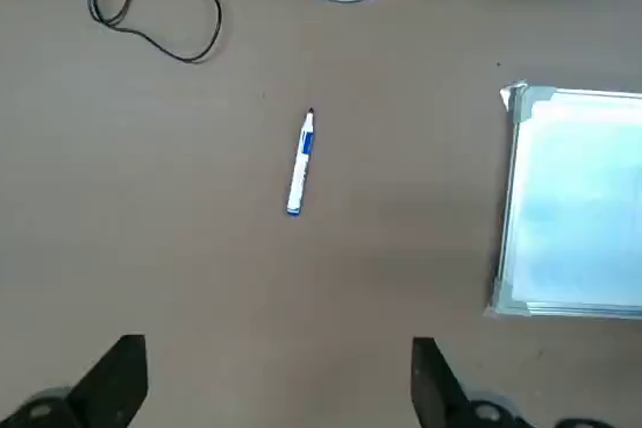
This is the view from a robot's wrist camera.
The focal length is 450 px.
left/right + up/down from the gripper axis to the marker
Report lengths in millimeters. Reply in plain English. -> Needs 4 mm right and 79 mm up to point at the marker.
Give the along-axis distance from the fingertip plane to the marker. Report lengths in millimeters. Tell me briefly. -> 419 mm or so.
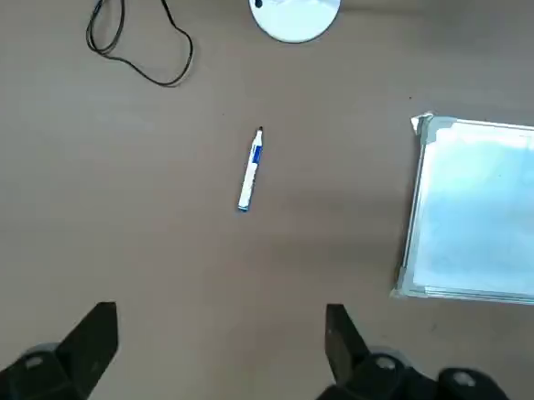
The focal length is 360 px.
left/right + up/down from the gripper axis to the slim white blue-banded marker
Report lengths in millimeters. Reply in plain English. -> Needs 25 mm right and 78 mm up to point at the slim white blue-banded marker.
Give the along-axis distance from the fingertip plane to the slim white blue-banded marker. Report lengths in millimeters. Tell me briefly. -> 411 mm or so.
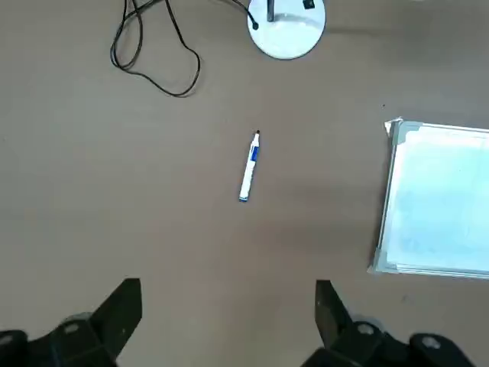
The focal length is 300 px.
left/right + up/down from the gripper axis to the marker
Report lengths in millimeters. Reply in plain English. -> Needs 19 mm right and 79 mm up to point at the marker.
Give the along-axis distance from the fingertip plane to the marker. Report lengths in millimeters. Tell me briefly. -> 406 mm or so.
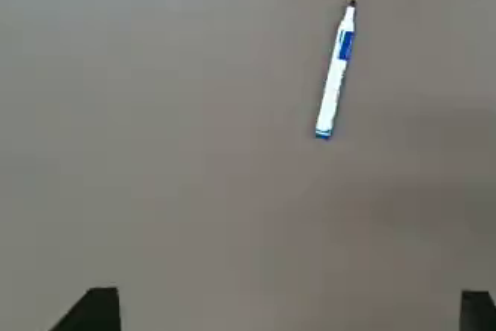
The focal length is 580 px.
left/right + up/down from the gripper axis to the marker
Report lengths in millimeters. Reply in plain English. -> Needs 22 mm right and 78 mm up to point at the marker.
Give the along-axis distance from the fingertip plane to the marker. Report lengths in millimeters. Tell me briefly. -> 409 mm or so.
